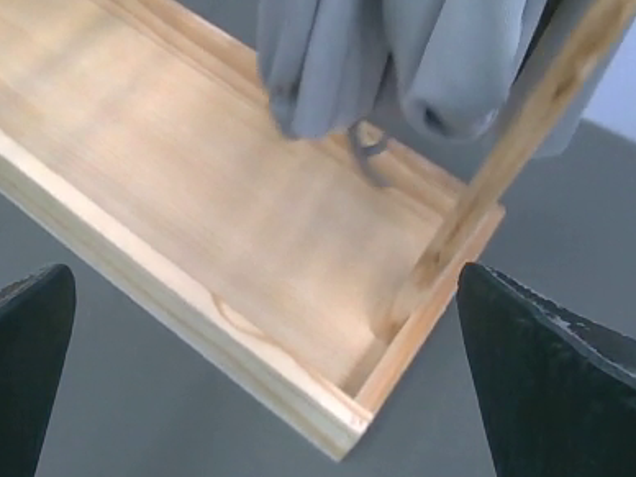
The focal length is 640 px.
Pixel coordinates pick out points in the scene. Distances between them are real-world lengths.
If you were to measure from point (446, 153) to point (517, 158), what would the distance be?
12.20 inches

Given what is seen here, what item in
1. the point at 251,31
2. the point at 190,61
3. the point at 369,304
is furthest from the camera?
the point at 251,31

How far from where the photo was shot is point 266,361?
40.5cm

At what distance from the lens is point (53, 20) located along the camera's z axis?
0.60m

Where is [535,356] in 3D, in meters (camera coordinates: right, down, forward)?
(0.036, 0.019, 0.110)

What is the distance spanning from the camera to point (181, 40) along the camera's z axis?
0.60m

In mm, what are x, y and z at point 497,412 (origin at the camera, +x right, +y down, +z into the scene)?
(35, 34, 129)

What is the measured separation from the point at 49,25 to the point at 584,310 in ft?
1.82

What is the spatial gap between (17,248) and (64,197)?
6.2cm

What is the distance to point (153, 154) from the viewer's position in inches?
21.14

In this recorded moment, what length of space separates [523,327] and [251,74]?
508mm

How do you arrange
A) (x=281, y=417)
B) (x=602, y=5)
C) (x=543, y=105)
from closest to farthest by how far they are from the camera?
(x=602, y=5) < (x=543, y=105) < (x=281, y=417)

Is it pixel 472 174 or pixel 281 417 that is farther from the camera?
pixel 472 174

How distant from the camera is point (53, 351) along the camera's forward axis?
0.438 feet

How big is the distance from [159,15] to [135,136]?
14.1cm

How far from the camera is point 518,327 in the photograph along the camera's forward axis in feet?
0.39

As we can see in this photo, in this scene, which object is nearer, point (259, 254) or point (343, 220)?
point (259, 254)

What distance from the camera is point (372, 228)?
54.7 cm

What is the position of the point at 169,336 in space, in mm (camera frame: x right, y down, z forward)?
(-104, 68, 451)

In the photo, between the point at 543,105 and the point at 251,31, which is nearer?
the point at 543,105

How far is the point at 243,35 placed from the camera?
665 millimetres

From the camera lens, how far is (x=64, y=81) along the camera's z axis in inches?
22.07

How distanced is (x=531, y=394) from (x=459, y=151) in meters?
0.55
